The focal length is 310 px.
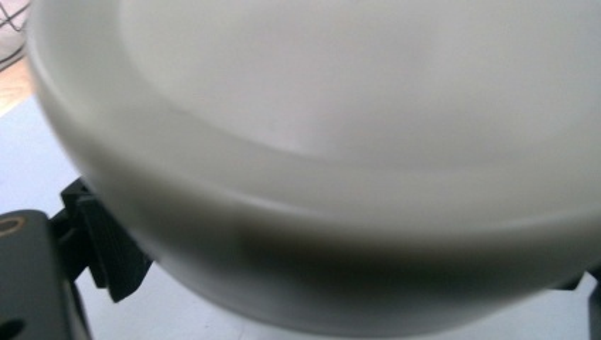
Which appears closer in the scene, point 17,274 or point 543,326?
point 17,274

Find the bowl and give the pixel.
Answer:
(319, 142)

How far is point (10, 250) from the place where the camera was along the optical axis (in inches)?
2.42

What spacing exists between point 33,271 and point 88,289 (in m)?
0.180

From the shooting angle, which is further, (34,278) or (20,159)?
(20,159)

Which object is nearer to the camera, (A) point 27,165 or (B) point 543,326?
(B) point 543,326

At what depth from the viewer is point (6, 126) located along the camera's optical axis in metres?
0.278

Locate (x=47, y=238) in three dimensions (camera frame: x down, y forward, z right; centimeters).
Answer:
(1.5, 6.5, -5.4)

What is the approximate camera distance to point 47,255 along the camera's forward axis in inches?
2.38

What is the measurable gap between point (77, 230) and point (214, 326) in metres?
0.141

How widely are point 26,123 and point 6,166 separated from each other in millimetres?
48

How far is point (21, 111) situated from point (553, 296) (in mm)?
460

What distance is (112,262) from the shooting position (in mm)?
74

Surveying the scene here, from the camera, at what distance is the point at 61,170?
253 millimetres

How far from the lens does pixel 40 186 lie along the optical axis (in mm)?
244

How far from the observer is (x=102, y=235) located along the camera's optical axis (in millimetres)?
72

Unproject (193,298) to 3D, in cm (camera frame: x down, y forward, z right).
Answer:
(8.2, 19.7, -6.9)

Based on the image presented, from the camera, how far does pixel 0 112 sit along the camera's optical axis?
0.312 m
